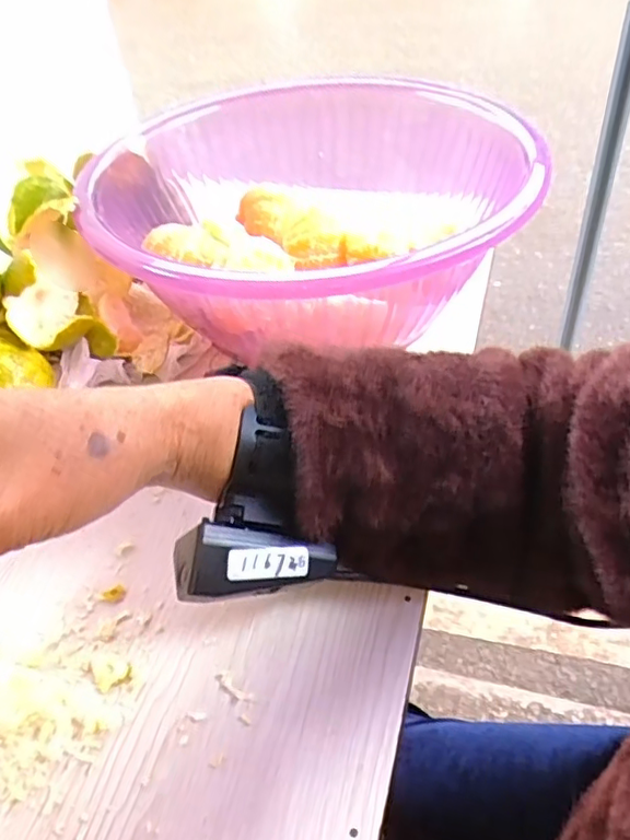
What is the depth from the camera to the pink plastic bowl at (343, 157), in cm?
49.7
